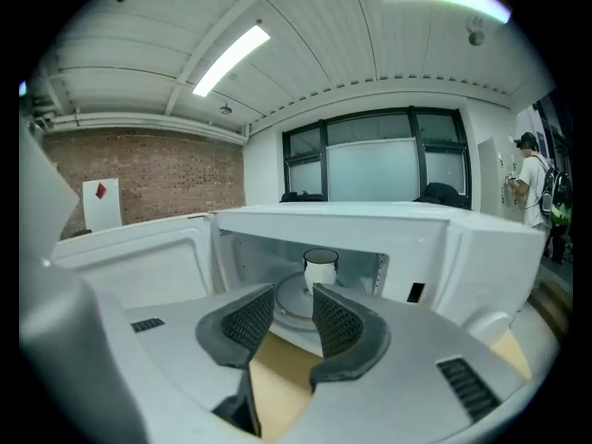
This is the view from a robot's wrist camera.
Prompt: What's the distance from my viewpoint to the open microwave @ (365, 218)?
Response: 0.12 m

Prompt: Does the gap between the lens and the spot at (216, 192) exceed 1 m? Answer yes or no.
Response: yes

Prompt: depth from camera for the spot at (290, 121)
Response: 2.37 m

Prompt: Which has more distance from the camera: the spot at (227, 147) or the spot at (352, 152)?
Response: the spot at (227, 147)

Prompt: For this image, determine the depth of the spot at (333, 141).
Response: 2.38 m

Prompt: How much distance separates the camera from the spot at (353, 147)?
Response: 2.16 m

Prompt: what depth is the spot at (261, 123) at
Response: 2.63 m

